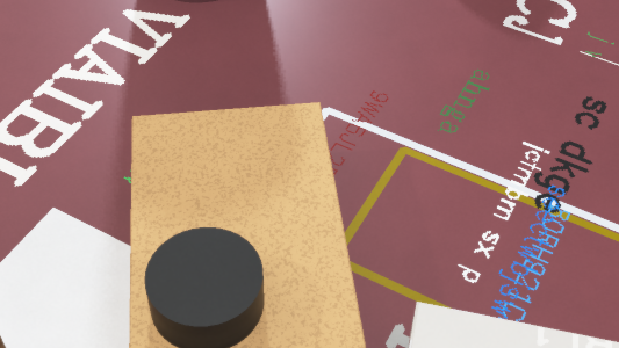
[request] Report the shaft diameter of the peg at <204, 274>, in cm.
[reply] 3 cm
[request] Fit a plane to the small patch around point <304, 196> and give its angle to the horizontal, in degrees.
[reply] 0°
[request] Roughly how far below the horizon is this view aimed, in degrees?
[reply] 50°
